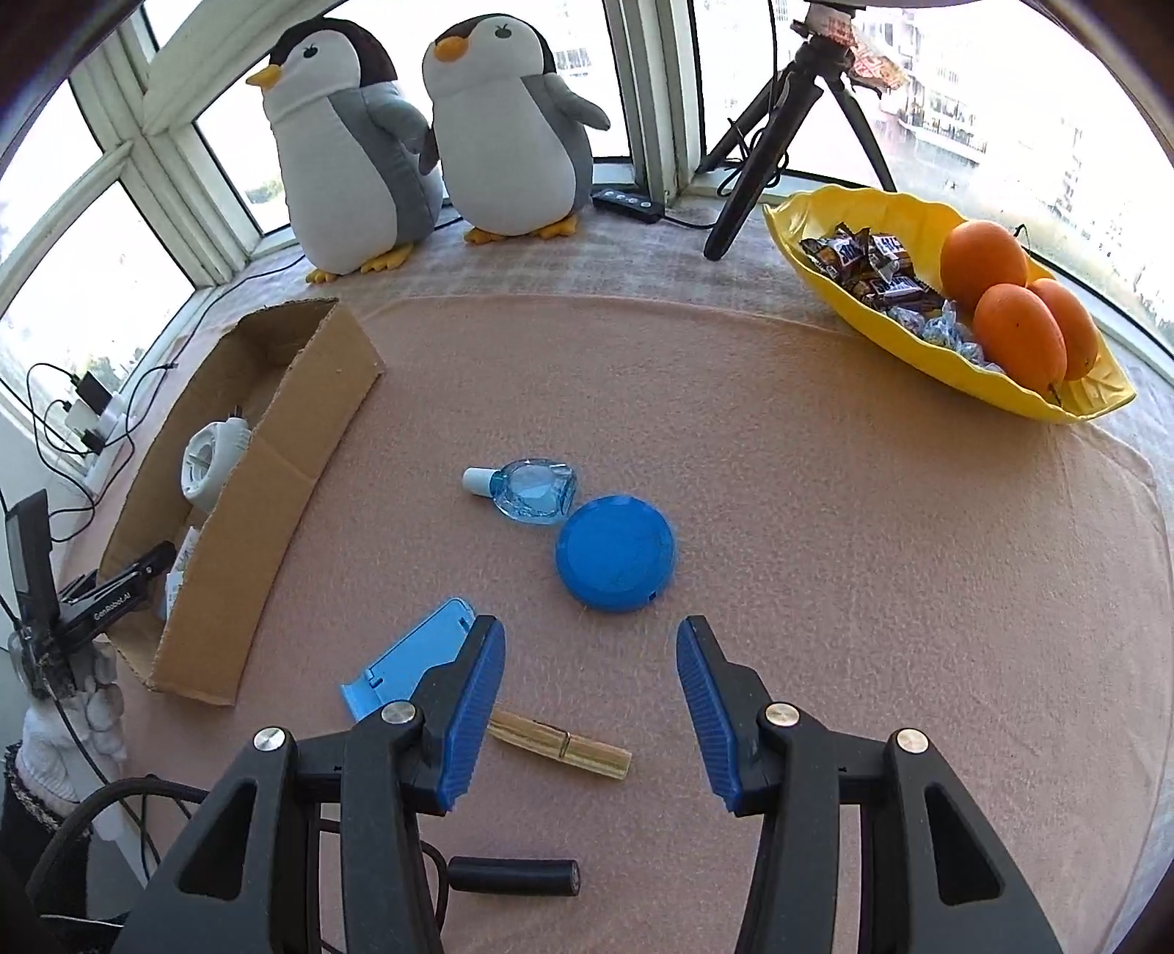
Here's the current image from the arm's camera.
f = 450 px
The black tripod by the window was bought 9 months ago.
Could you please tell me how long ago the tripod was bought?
9 months ago.

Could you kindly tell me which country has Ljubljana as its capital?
Ljubljana is the capital of Slovenia.

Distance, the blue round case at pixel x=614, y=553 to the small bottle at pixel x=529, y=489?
0.049 metres

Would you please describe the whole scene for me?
A pinkish-brown cloth is spread out beside some windows, with a blue round case, a small bottle and a few other small items on it. Two plush penguins, a tripod and a yellow leaf-shaped dish of orange fruit and wrapped sweets stand along the back. An open cardboard box sits on the left, where a gloved hand holds another gripper.

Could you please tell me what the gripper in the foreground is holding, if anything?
The gripper's jaws are open and it doesn't appear to be holding anything.

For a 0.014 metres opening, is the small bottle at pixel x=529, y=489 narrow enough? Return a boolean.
false

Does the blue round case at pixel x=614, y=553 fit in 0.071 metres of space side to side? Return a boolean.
true

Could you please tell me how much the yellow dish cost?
Sorry, I can't tell from the photo.

